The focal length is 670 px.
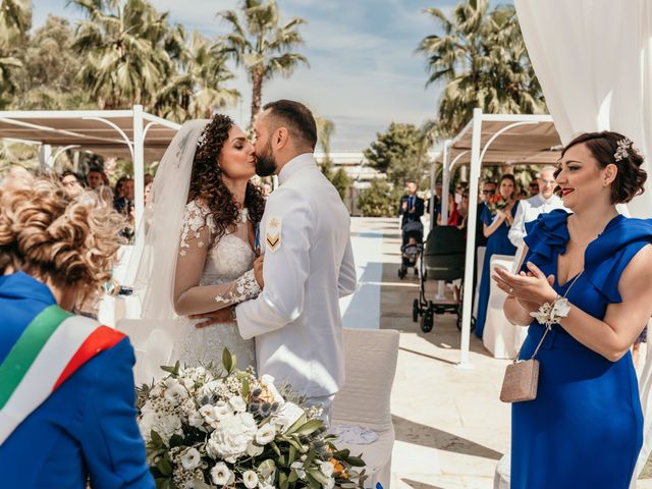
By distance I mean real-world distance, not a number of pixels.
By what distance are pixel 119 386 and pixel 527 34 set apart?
121 inches

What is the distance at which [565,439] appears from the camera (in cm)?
253

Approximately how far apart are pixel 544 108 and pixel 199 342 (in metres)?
23.9

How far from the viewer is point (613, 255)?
242cm

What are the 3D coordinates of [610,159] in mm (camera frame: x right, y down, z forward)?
(1076, -321, 2541)

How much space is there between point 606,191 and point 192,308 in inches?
65.8

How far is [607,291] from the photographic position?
2391 millimetres

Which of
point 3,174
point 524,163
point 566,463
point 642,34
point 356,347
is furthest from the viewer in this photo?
point 524,163

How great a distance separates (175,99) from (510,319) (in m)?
23.5

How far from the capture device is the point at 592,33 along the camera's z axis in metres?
3.27

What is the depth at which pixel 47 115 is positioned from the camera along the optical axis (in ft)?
26.8

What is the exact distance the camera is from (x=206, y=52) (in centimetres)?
2553

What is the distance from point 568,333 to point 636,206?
1.06 metres

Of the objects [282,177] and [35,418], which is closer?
[35,418]

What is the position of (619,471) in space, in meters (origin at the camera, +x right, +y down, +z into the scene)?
(1.08, 0.84, 2.48)

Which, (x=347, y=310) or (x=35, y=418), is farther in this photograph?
(x=347, y=310)

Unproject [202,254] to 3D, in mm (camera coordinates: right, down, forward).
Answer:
(-497, 39, 2699)

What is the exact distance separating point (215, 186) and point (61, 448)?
1.82 metres

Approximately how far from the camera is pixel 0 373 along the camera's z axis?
1.09 metres

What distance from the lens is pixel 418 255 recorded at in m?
14.0

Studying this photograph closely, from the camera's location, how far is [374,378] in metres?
3.72

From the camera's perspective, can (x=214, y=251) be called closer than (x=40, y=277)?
No

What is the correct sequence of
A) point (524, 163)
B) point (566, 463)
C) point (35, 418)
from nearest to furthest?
point (35, 418) < point (566, 463) < point (524, 163)
